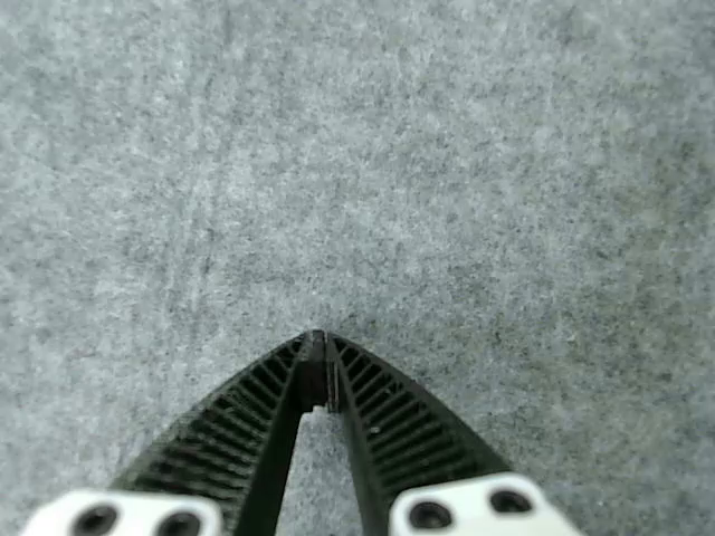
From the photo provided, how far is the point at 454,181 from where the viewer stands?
12.8cm

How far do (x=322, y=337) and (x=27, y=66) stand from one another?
11.4 centimetres

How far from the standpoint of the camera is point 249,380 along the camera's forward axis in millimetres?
104

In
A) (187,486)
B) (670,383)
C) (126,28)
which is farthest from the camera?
(126,28)

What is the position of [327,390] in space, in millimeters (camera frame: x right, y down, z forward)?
(-4, 29, 114)

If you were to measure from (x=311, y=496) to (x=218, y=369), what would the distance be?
0.132 ft

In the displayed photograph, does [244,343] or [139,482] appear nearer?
[139,482]

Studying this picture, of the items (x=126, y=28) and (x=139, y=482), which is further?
(x=126, y=28)

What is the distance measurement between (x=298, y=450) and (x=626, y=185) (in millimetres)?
104

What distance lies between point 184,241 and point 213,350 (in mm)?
30

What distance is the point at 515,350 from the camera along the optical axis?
0.409 feet

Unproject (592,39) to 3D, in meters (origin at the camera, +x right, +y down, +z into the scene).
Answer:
(0.061, -0.055, 0.125)

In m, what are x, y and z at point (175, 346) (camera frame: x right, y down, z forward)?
(-0.045, 0.022, 0.135)

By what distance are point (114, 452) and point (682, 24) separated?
0.181 metres

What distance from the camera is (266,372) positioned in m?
0.108

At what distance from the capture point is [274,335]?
13.2cm

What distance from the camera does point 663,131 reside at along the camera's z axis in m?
0.123

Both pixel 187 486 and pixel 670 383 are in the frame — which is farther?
pixel 670 383

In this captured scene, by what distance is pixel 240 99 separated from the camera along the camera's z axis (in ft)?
0.446

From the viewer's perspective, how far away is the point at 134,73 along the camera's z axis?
0.458 ft

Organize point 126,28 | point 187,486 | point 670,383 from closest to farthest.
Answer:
point 187,486 → point 670,383 → point 126,28

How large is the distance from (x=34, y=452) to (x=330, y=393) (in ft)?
0.294

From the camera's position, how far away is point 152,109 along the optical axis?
13.9 cm
